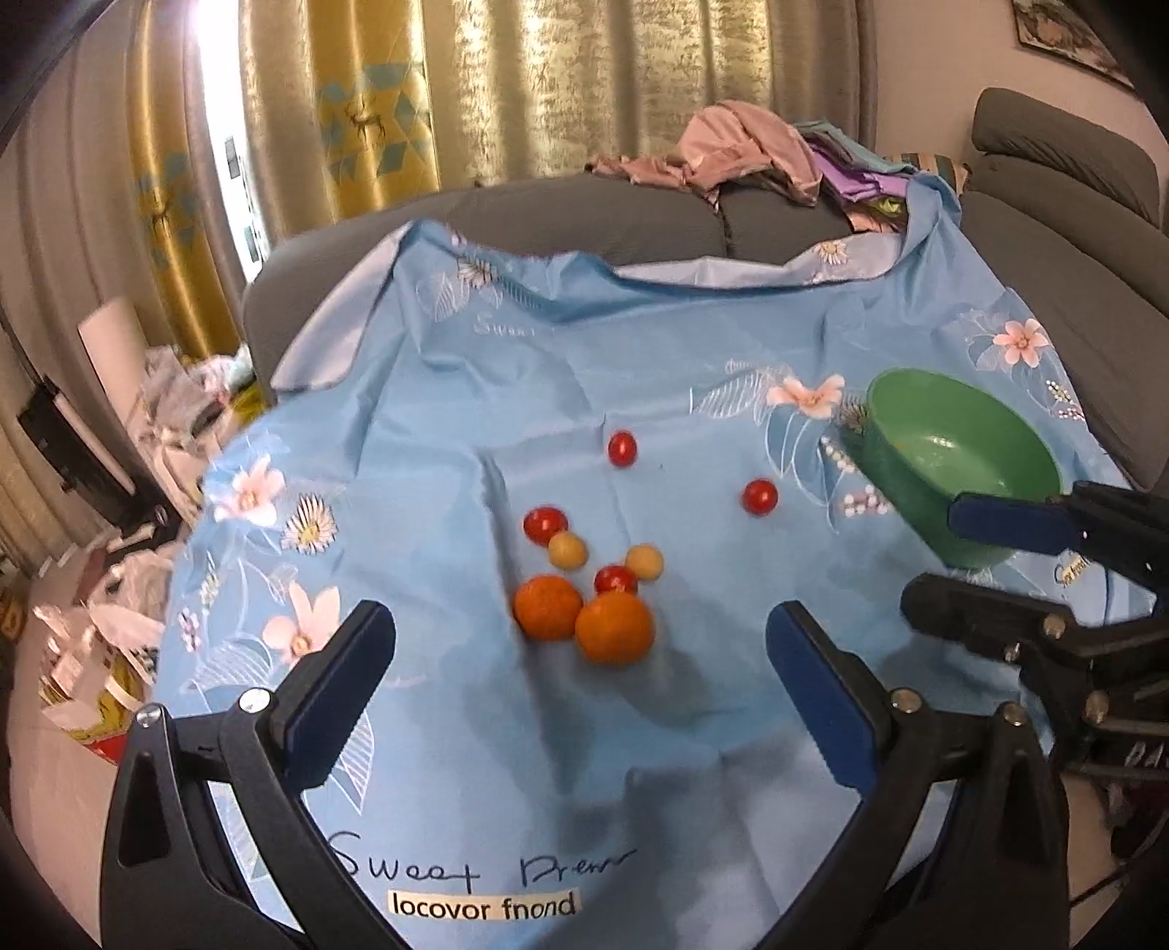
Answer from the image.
Prompt: To set a cup down as far from the green bowl located at (939, 440) as possible, which side of the image should it go on, right or left?
Response: left

Prompt: Is the part of the green bowl located at (939, 440) lost if only the right half of the frame is kept?
Response: no

